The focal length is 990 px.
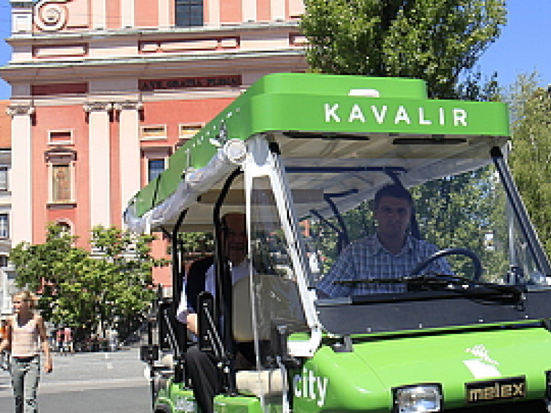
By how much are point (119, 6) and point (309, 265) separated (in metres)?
45.9

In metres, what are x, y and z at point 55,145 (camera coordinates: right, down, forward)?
(-10.24, -2.86, 48.60)

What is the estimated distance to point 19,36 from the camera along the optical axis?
49089 mm

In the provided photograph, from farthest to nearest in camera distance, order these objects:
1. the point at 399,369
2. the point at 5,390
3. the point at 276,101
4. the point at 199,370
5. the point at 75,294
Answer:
the point at 75,294
the point at 5,390
the point at 199,370
the point at 276,101
the point at 399,369

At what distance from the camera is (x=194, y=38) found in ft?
158

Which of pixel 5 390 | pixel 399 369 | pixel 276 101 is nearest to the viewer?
pixel 399 369

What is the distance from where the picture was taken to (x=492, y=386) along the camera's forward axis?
4159 millimetres

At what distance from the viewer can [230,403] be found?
5.55m

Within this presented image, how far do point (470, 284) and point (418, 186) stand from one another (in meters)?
0.70

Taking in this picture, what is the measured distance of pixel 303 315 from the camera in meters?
4.69

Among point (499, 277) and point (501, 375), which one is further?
point (499, 277)

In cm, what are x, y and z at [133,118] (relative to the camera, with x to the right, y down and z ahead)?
(-659, -416, 4805)

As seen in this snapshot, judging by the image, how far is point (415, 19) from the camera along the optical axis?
22.6 m

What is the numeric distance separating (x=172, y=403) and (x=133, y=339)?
127 ft

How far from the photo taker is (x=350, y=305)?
463cm

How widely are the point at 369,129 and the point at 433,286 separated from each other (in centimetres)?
87

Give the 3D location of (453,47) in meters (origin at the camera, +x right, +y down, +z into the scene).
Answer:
(4.12, -3.69, 22.66)

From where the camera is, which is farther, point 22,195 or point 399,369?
point 22,195

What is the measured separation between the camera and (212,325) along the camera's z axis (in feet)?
20.1

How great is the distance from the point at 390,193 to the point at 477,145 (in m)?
0.54

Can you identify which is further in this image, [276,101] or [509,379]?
[276,101]

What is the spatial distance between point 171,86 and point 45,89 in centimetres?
603

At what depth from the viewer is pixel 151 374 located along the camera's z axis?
7929 millimetres
